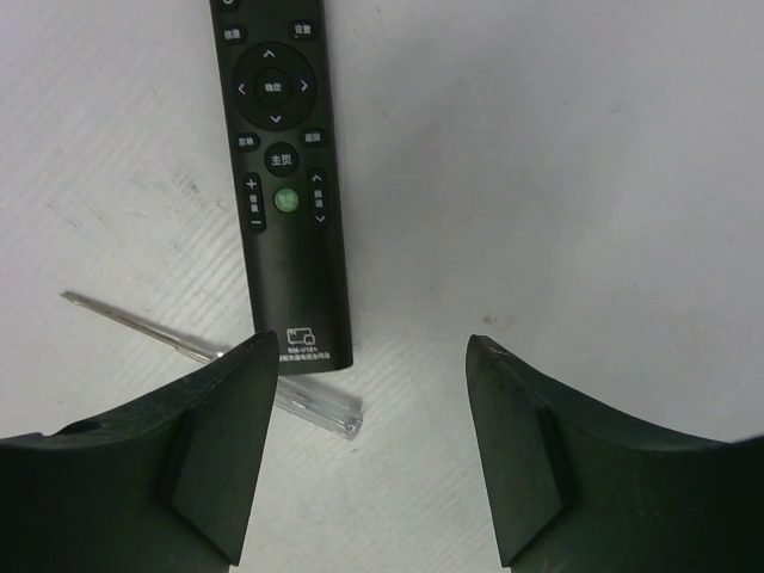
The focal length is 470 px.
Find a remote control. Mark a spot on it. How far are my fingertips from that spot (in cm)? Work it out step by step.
Where the fingertips would meet: at (370, 344), depth ≈ 14.9 cm
Remote control: at (271, 41), depth ≈ 16.5 cm
Ahead = object depth - fingertip depth = 16.5 - 14.9 = 1.6 cm
Right of the fingertips ≈ -3.5 cm
Down from the fingertips ≈ -10.5 cm
Straight-line distance = √(ahead² + right² + down²) = √(1.6² + (-3.5)² + (-10.5)²) = 11.2 cm
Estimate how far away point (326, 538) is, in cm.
23.0
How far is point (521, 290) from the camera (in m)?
0.206
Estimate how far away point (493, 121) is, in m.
0.188
